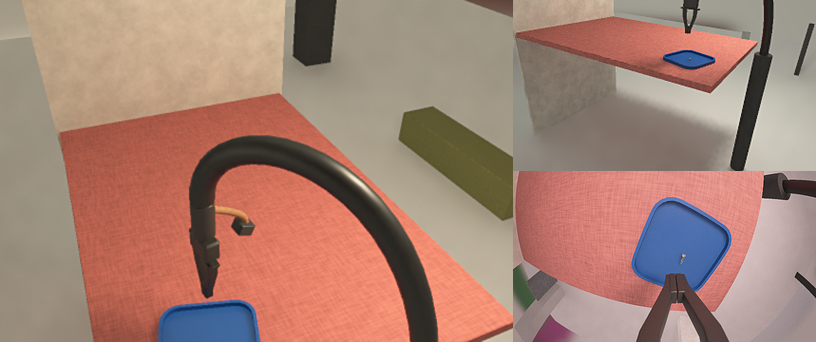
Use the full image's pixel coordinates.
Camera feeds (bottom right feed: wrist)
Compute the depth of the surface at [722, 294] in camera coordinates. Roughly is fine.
about 314 millimetres
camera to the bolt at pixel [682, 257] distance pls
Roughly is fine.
about 249 millimetres
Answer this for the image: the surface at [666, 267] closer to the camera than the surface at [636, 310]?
yes
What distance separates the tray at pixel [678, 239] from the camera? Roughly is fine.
about 237 millimetres
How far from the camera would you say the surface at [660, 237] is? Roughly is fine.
about 237 millimetres
